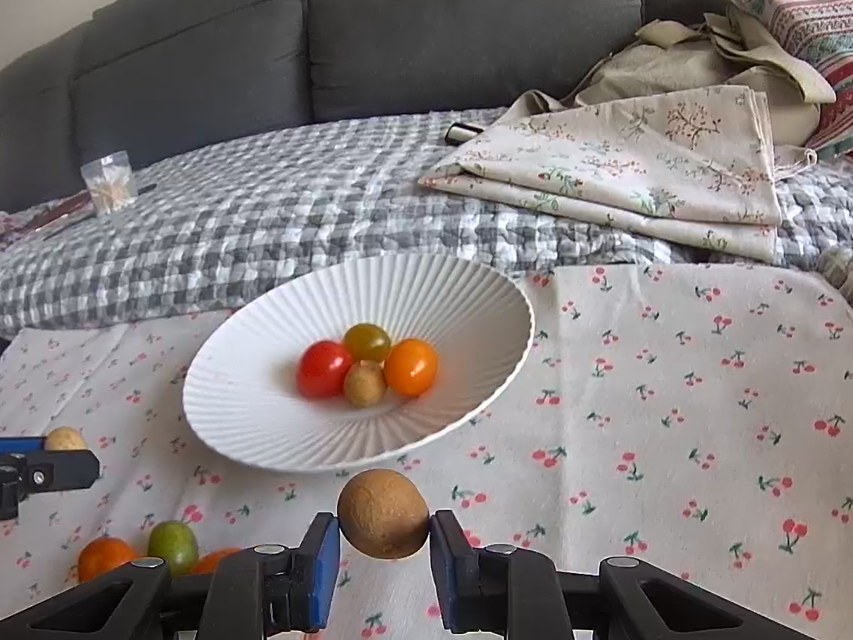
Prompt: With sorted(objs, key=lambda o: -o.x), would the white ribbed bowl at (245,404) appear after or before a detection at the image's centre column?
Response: after

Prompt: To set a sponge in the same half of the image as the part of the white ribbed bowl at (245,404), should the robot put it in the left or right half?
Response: left

